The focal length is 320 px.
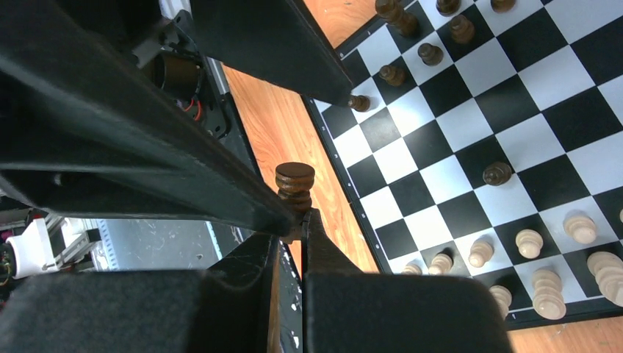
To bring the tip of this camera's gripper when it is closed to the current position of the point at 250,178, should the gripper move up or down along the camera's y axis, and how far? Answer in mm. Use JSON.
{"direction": "up", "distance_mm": 19}

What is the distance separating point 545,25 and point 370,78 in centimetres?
13.0

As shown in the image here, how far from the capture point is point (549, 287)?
200mm

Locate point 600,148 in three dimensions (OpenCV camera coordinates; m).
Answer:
(0.189, -0.017, 0.203)

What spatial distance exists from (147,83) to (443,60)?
24.2 cm

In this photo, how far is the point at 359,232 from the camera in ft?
1.076

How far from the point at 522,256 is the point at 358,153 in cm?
15.5

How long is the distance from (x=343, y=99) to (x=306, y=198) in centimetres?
4.6

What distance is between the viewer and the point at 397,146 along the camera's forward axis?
281 millimetres

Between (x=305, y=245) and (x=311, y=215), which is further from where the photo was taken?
(x=311, y=215)

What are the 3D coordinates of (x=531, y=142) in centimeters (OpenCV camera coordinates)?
(15.9, -2.3, 22.4)

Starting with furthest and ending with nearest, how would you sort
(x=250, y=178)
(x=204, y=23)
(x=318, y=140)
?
(x=318, y=140), (x=204, y=23), (x=250, y=178)

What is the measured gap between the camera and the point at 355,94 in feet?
0.983

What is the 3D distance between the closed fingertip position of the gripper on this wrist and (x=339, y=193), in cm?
19.3

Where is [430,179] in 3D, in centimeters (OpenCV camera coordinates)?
(10.3, 0.4, 26.6)

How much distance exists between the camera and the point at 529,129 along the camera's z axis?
22.4 cm

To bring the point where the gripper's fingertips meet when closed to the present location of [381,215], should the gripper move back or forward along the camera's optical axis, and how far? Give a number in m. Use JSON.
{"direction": "forward", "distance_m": 0.146}

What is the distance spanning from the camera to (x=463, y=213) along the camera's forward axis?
25.4 cm

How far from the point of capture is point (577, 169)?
0.690 feet

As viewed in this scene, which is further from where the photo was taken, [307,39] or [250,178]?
[307,39]

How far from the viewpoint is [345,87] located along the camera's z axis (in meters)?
0.135

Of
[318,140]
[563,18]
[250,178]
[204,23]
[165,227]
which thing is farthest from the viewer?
[165,227]

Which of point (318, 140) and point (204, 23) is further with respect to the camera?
point (318, 140)

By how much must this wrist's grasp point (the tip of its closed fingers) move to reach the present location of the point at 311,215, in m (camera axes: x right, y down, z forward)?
(0.007, -0.003, -0.020)

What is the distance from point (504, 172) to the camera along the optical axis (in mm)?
223

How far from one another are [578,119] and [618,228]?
0.074 m
